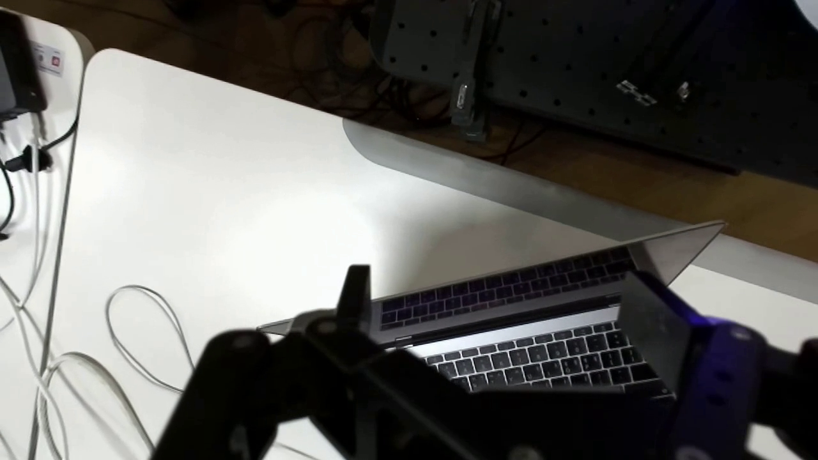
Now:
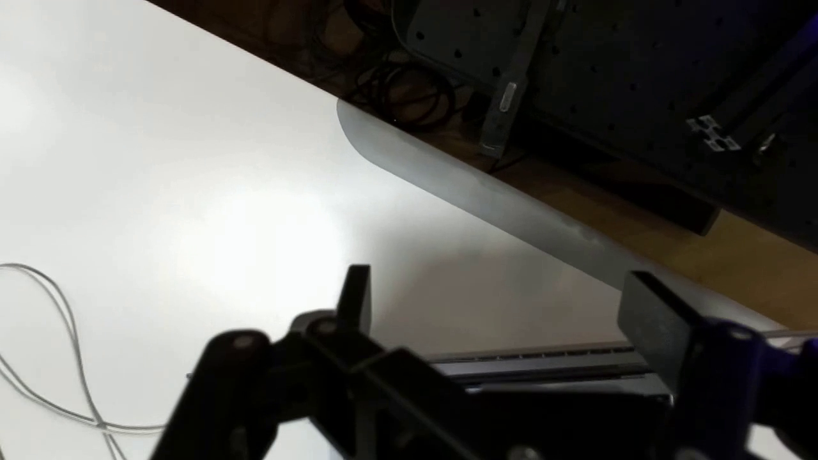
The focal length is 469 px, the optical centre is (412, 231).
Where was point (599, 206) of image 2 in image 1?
[626, 165]
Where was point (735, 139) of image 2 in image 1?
[651, 95]
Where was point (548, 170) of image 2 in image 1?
[570, 140]
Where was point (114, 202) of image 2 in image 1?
[192, 228]
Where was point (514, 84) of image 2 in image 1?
[465, 85]
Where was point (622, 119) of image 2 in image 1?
[564, 94]
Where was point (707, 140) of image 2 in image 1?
[636, 99]
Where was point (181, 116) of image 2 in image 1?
[229, 154]
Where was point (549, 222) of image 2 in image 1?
[527, 187]
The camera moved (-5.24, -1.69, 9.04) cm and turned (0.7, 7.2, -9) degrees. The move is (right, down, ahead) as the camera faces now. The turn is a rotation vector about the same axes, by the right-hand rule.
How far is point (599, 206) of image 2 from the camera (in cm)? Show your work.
Same point in image 1: (626, 165)
Lens distortion: small
Corrected for the turn = (626, 165) rotated by (-0.7, -7.2, 9) degrees = (565, 202)
Shift in x = 565 − 599 = -34 px
Pixels from centre = 565 − 412 = 153 px
Depth = (focal length × move right − pixels from centre × move ahead) / shift = (469 × (-5.24) − 153 × 9.04) / (-34) = (-2457.56 − 1383.12) / (-34) = -3840.68 / (-34) = 113.0 cm
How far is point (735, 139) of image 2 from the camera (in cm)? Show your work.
Same point in image 1: (651, 95)
Lens distortion: small
Corrected for the turn = (651, 95) rotated by (-0.7, -7.2, 9) degrees = (597, 141)
Shift in x = 597 − 735 = -138 px
Pixels from centre = 597 − 412 = 185 px
Depth = (focal length × move right − pixels from centre × move ahead) / shift = (469 × (-5.24) − 185 × 9.04) / (-138) = (-2457.56 − 1672.4) / (-138) = -4129.96 / (-138) = 29.9 cm
